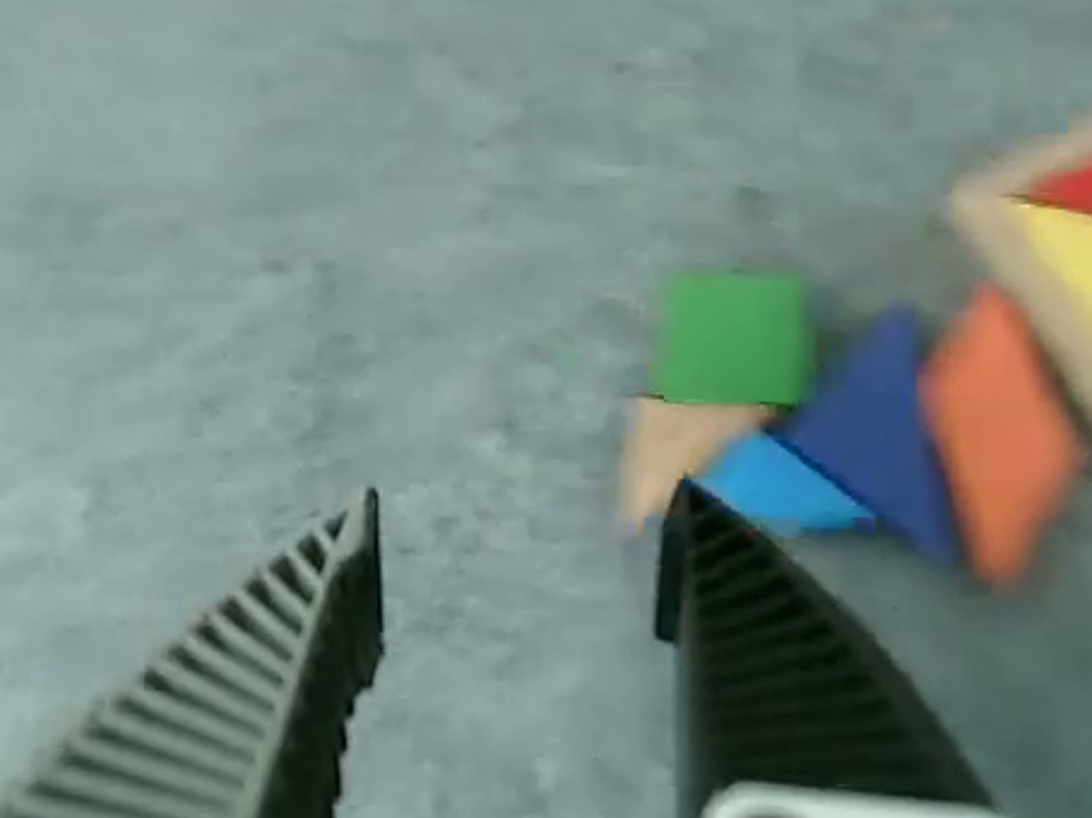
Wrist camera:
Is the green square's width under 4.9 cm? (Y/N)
Y

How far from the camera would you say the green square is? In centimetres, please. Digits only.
26.1

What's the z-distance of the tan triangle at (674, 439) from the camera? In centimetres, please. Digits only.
25.8

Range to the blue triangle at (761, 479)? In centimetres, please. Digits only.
25.0

